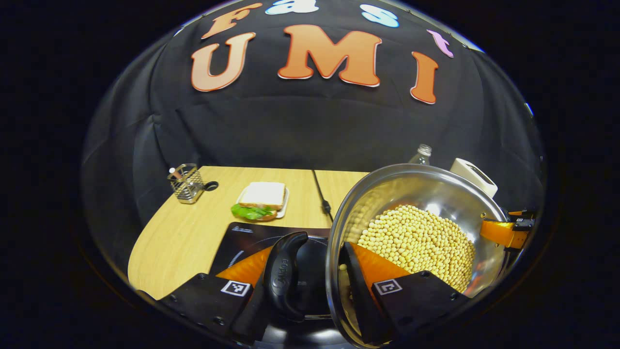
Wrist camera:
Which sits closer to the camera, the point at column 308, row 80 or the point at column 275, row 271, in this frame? The point at column 275, row 271
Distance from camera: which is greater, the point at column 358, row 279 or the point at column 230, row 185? The point at column 230, row 185
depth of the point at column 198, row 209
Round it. 33 cm
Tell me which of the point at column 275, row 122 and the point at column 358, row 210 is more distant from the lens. The point at column 275, row 122
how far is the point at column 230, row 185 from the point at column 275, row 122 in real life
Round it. 29 cm
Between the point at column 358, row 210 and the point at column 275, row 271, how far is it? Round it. 12 cm
